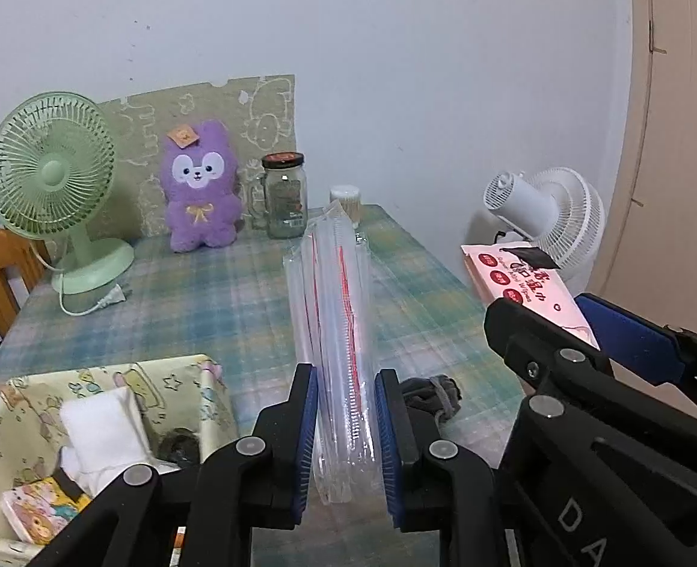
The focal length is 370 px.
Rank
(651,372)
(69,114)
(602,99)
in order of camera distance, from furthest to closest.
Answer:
1. (602,99)
2. (69,114)
3. (651,372)

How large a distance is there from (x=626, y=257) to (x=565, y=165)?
40.0cm

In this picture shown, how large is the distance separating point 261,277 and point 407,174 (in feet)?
1.42

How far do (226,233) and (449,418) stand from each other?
1.567 feet

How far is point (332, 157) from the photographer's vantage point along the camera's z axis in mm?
717

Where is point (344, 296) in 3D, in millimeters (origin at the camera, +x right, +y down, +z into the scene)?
(-1, 4, 125)

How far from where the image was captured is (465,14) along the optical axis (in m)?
0.62

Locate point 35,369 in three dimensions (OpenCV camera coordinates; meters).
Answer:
(-0.407, 0.113, 0.343)

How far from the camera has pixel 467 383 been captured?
0.36 meters

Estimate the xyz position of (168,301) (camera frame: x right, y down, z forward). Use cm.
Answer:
(-25.4, 2.5, 48.0)

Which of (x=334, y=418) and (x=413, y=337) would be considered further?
(x=413, y=337)

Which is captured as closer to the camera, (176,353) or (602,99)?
(176,353)

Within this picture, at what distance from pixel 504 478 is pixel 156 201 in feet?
2.39

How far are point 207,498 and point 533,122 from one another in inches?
40.62

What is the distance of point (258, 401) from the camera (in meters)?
0.34

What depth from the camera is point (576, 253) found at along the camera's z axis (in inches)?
25.90

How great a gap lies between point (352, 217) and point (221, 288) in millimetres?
272

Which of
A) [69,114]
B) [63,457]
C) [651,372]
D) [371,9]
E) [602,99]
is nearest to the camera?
[651,372]

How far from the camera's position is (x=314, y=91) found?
635 mm

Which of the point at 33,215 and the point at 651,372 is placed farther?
the point at 33,215

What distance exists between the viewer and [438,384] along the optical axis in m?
0.31

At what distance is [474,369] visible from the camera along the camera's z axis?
37.5 centimetres

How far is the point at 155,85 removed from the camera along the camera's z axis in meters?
0.53
